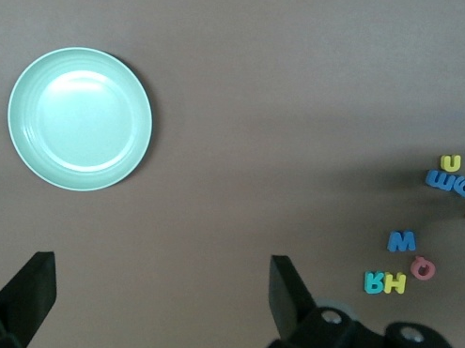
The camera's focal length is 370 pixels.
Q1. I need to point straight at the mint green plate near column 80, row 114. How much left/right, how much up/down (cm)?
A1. 14.1 centimeters left; 6.0 centimeters up.

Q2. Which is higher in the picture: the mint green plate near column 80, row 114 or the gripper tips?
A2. The mint green plate near column 80, row 114.

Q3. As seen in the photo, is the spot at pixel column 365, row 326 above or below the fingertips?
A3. Below.

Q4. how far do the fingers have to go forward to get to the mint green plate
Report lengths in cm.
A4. 35.9 centimeters.

